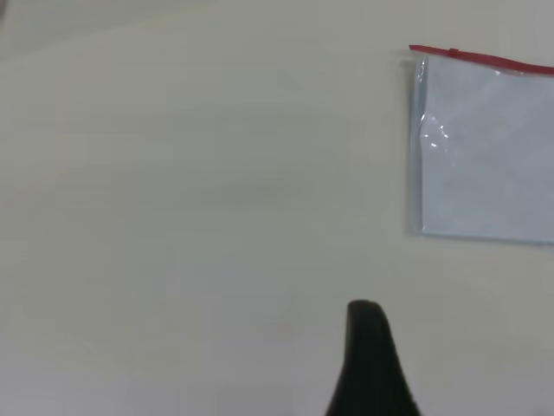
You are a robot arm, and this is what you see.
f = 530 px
Q: Work out how far point x=196, y=195 is from the camera's viewpoint. Roughly is fine.
A: 57 centimeters
Q: Can you tell if the bag at x=489, y=147 is closer to the camera than point x=209, y=360? Return a boolean.
A: false
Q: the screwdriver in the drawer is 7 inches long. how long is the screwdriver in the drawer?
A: 7 inches
Q: How far apart, point to point, are point x=209, y=360 and the bag at x=489, y=147? Roughly is fine.
A: 38 centimeters
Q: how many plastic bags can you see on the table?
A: there's just one.
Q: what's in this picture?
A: a pale tabletop with a clear plastic zip bag with a red strip near the right edge, and a dark gripper finger poking in from the bottom.
